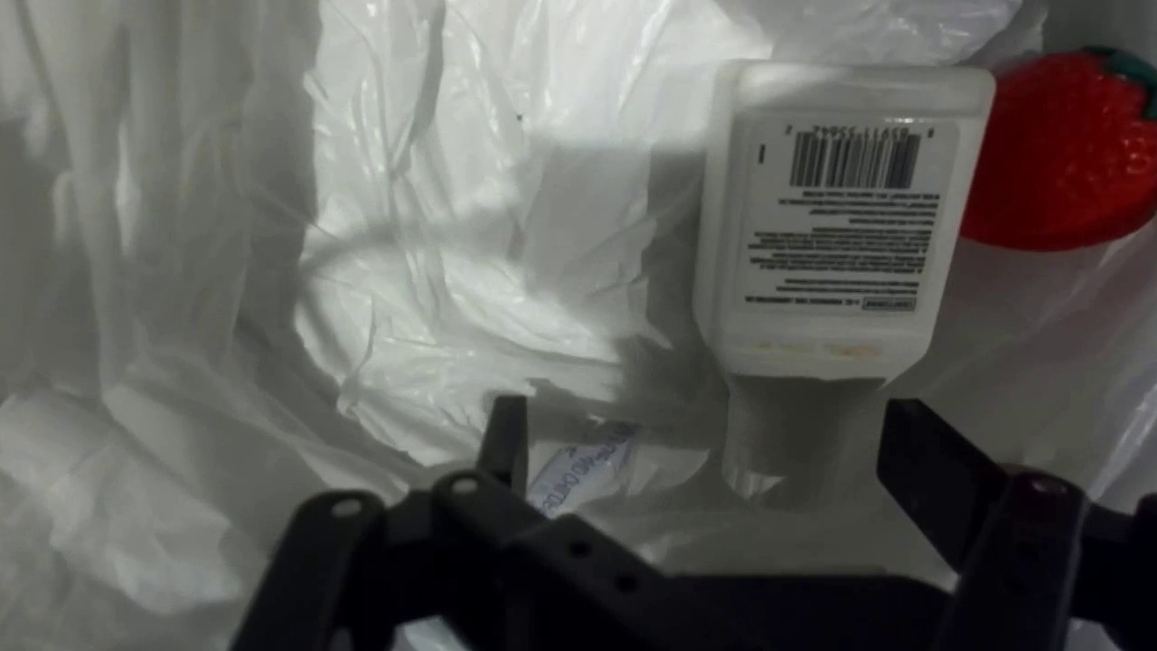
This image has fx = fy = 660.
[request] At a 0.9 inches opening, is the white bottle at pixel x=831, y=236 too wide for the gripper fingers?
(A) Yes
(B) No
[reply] (A)
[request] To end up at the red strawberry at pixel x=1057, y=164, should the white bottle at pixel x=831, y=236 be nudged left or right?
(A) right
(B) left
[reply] (A)
